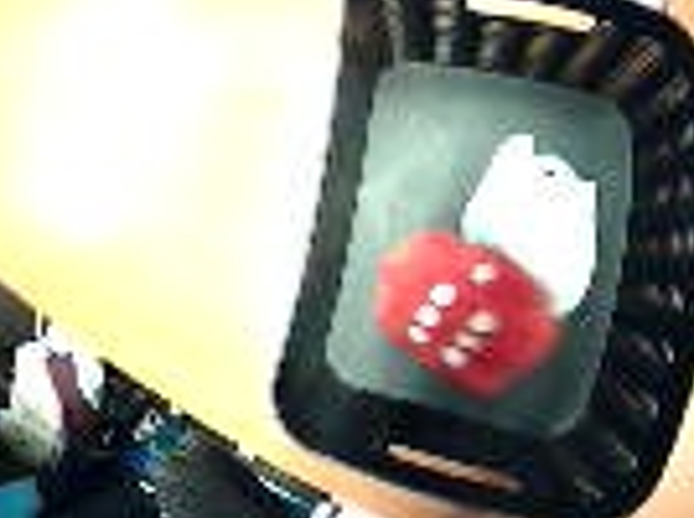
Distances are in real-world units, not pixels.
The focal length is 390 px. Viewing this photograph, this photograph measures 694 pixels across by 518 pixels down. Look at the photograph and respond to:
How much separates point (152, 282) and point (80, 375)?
0.827m

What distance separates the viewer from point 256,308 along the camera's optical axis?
40.9 cm

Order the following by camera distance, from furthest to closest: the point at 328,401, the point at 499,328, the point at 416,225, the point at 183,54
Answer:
the point at 183,54 → the point at 416,225 → the point at 328,401 → the point at 499,328

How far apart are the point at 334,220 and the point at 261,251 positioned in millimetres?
129

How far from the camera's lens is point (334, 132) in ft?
0.878

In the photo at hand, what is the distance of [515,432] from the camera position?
1.197 ft

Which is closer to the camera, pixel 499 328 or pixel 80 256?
pixel 499 328

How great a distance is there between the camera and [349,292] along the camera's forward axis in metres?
0.392

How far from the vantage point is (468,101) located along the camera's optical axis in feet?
1.263

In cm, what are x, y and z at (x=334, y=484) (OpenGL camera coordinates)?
(0.0, -24.0, -39.1)

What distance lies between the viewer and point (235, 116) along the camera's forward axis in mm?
421

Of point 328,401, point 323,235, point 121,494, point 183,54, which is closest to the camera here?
point 323,235

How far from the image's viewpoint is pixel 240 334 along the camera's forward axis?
0.411 metres

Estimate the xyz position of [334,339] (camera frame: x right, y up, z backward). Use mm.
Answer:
(-11, -80, -392)

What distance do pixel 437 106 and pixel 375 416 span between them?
296 millimetres

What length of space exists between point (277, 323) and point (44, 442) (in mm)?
1075

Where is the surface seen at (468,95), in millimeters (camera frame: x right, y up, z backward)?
(128, 158, -385)

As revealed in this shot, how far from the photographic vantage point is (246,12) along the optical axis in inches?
16.73

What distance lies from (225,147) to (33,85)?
0.405 m

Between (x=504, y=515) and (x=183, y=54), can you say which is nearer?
(x=504, y=515)

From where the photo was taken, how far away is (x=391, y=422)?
329mm

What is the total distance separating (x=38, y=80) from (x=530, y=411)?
0.812 metres

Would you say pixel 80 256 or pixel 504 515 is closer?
pixel 504 515
